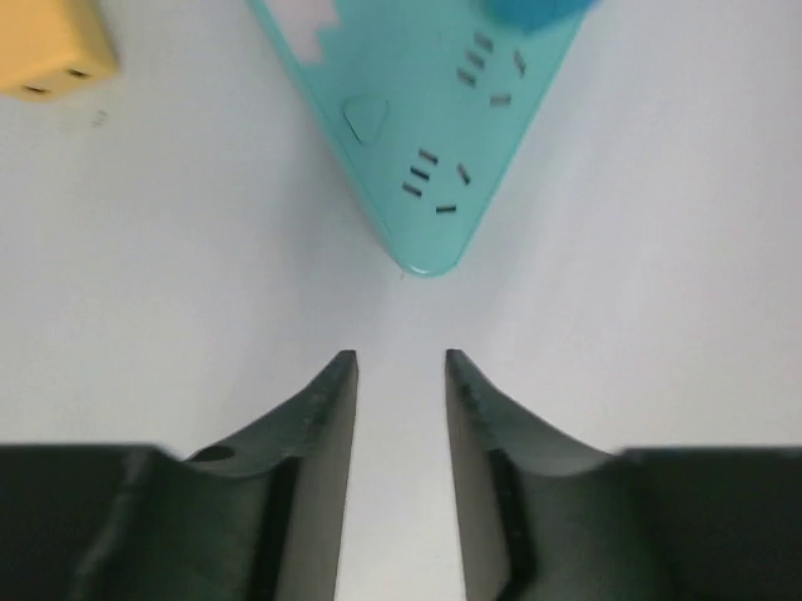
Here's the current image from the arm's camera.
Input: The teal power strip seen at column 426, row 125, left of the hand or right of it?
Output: Right, judging by the image.
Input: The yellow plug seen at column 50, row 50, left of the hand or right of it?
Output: Left, judging by the image.
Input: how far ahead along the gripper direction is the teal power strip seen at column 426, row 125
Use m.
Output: 0.092 m along the approach axis.
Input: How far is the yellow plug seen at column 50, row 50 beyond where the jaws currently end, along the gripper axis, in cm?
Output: Estimated 9.8 cm.
